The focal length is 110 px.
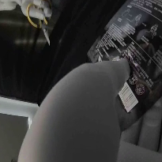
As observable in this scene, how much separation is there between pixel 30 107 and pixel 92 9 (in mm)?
1471

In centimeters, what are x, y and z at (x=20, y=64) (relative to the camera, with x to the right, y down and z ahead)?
(-82.4, -18.2, 133.6)

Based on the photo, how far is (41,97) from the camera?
1.71m

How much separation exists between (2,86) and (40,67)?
63.4cm

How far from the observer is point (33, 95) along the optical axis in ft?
5.45

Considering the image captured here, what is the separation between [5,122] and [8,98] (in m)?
0.34

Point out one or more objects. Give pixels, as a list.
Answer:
- scissors (38, 18)
- dark printed packet (160, 27)

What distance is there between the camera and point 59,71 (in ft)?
4.53

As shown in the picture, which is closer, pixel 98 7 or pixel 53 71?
pixel 98 7

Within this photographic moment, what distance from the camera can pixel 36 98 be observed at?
1.72 m

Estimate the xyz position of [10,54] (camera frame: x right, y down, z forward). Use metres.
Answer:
(-0.906, -0.277, 1.221)

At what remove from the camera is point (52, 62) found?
4.857 ft

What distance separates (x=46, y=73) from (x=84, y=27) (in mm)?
799

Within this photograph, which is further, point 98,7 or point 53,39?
point 53,39

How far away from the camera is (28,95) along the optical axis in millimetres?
1631

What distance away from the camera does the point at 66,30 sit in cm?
133.7

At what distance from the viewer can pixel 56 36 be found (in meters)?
1.34
